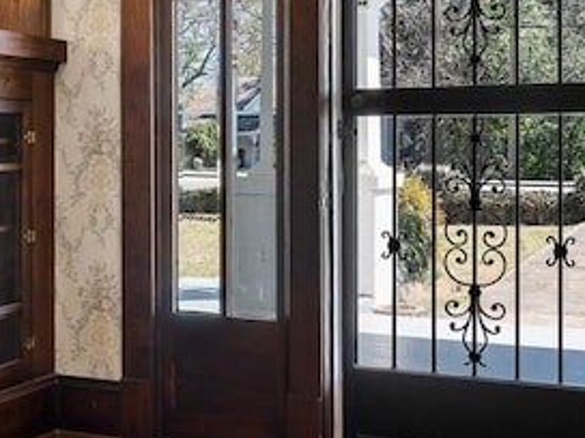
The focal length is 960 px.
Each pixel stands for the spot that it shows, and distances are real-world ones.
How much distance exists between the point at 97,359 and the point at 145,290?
0.35 m

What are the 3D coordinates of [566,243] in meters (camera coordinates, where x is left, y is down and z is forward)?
(-0.91, 0.08, 3.23)

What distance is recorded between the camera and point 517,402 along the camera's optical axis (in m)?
3.28

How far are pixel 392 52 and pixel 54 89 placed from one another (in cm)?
130

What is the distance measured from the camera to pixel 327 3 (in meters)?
3.24

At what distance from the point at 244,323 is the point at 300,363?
27cm

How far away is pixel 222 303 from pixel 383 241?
63 cm

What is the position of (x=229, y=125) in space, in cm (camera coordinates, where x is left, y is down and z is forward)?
(23, -34, 345)

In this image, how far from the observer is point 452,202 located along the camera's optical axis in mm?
3371

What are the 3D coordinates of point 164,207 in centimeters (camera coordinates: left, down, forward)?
(47, -5, 354)

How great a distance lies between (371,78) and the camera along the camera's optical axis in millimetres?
3500

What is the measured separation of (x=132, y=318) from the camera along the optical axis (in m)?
3.57

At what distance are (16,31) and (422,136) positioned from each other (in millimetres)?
1590

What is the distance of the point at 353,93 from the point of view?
11.0 ft

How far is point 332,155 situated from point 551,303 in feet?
2.91

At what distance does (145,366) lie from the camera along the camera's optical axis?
356cm

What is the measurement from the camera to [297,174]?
3282mm

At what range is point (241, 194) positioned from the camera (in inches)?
136
